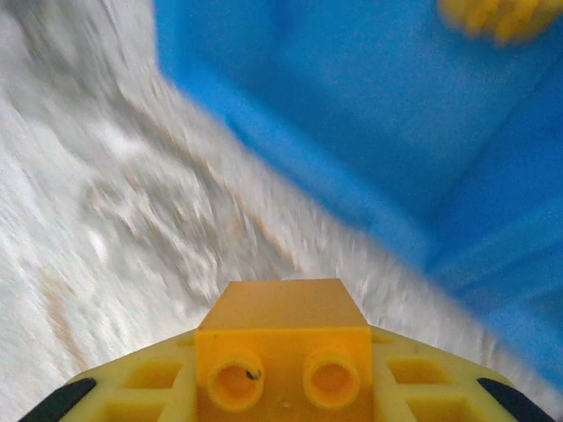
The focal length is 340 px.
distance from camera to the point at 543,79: 18.1 centimeters.
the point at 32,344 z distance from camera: 20.3 centimeters.
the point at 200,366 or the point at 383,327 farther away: The point at 383,327.
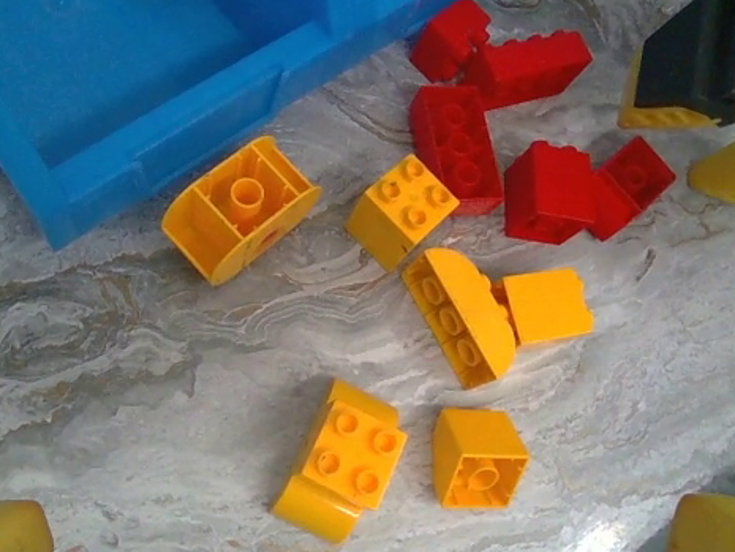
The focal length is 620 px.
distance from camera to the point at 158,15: 30.7 centimeters.
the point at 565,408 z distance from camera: 30.4 centimeters.
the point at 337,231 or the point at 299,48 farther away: The point at 337,231.
